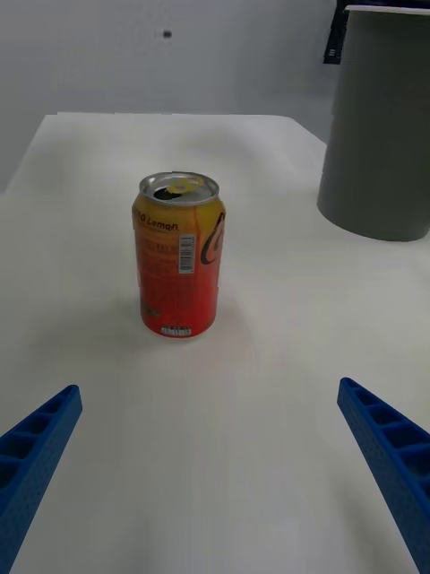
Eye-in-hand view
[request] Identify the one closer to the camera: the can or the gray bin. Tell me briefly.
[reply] The nearer one is the can.
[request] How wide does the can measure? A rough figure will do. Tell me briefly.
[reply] Looks like 6 cm.
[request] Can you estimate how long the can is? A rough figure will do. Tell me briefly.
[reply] It's 13 cm long.
